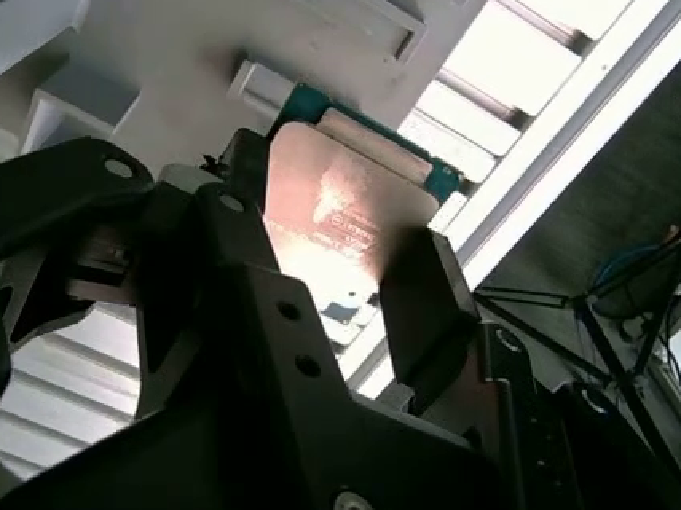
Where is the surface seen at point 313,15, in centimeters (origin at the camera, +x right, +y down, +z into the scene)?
(-1.1, -9.8, 25.6)

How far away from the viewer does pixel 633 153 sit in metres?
1.219

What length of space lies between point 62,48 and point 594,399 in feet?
0.813

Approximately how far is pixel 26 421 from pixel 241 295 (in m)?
0.380

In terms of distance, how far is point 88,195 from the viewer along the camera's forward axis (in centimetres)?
9.3

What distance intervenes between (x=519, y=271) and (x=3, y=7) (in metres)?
1.290

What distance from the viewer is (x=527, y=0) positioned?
0.265 m

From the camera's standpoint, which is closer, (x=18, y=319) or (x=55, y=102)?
(x=18, y=319)

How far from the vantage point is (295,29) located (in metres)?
0.261

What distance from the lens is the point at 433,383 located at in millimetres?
129

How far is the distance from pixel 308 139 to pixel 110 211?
0.053 meters

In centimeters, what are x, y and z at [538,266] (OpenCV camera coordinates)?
(41.3, 2.5, 136.4)

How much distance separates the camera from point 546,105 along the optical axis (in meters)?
0.292

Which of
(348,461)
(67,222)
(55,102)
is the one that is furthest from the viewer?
(55,102)

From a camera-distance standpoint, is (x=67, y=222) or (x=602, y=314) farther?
(x=602, y=314)

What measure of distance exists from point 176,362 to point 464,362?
5.6cm

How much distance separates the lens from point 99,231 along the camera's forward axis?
0.098 m

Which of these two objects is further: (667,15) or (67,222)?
(667,15)

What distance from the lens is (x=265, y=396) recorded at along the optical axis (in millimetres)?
72

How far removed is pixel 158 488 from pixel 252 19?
0.231 m

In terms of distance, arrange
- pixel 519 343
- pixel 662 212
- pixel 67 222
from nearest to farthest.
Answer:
pixel 67 222, pixel 519 343, pixel 662 212

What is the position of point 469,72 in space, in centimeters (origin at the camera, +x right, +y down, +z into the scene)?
(5.6, -8.0, 28.1)

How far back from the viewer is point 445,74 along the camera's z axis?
28.1 centimetres
